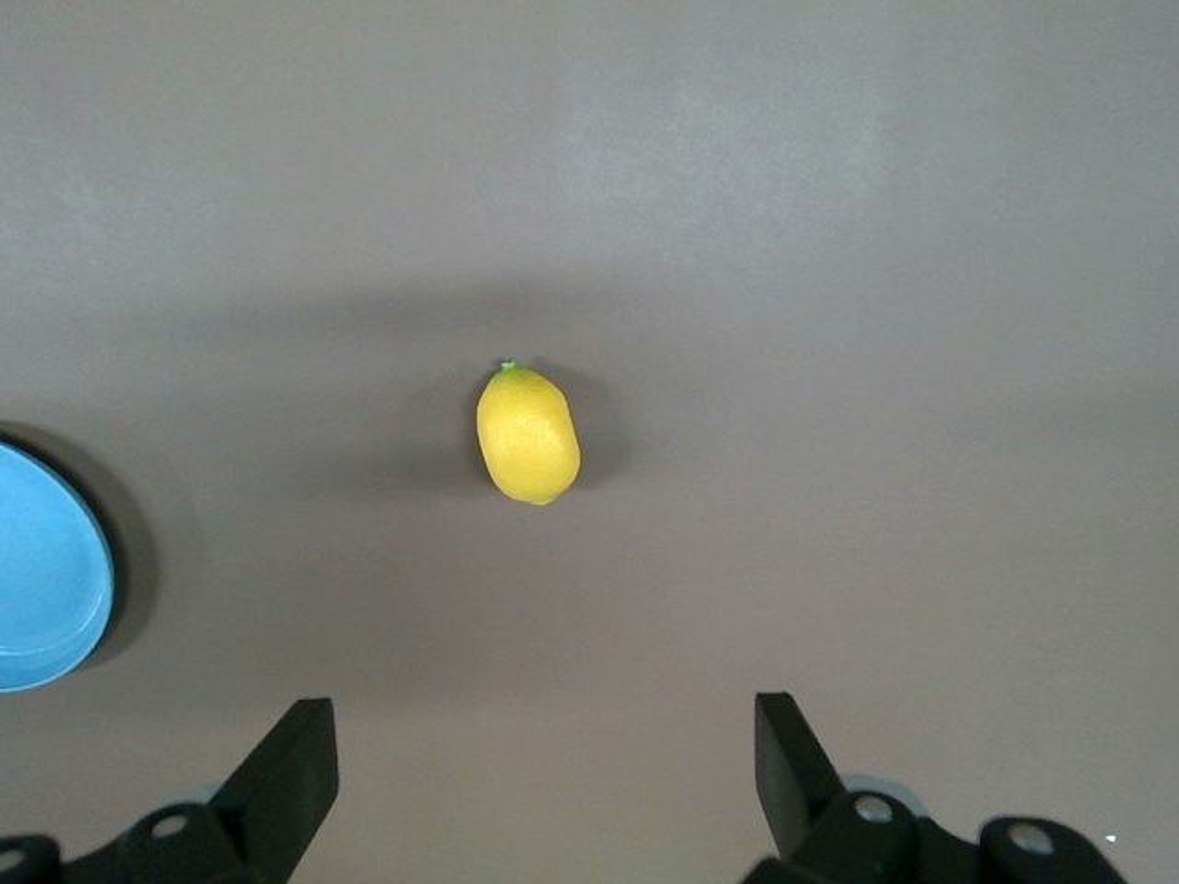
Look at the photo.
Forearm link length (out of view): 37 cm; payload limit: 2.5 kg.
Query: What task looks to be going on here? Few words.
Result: Probably picking up the lemon
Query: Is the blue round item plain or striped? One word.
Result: Plain
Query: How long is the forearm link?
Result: The forearm link is 37 cm long.
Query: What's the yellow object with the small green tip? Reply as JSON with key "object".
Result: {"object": "lemon"}
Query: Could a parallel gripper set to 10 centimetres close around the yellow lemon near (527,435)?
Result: Yes
